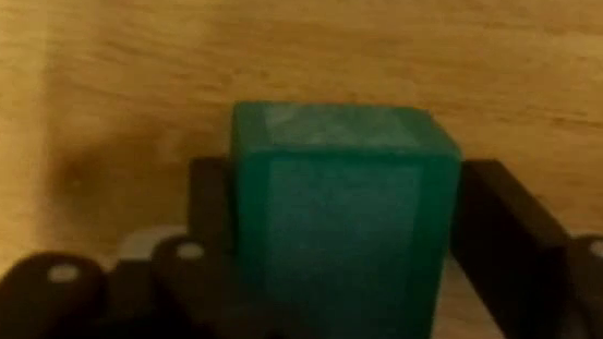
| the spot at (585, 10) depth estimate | 15.4 cm |
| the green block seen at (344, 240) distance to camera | 12.9 cm |
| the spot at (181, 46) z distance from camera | 14.8 cm |
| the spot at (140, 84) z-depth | 15.0 cm |
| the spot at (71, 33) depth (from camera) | 14.5 cm |
